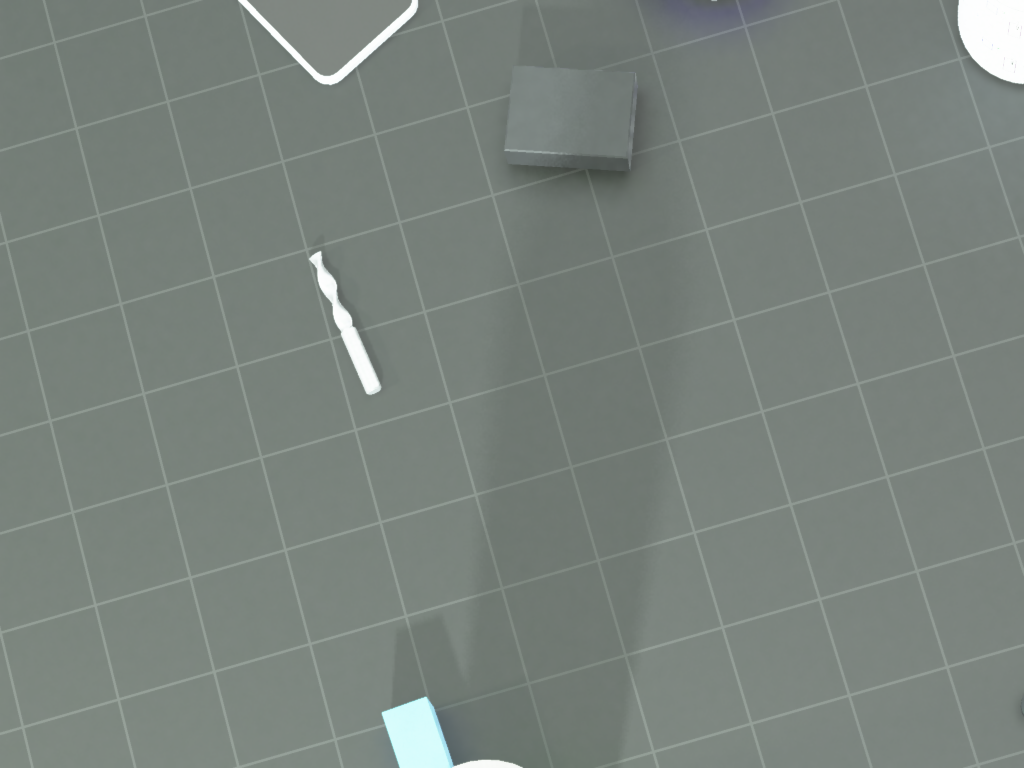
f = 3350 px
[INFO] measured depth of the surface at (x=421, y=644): 5.6 feet.
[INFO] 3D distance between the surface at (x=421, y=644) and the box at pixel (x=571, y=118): 0.9 feet.
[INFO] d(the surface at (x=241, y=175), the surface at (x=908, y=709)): 1.5 feet.
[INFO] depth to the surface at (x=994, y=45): 5.6 feet.
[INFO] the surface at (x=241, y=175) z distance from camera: 5.8 feet.
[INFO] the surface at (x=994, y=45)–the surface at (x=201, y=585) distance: 1.6 feet.
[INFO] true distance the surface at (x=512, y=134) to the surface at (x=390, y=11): 0.3 feet.
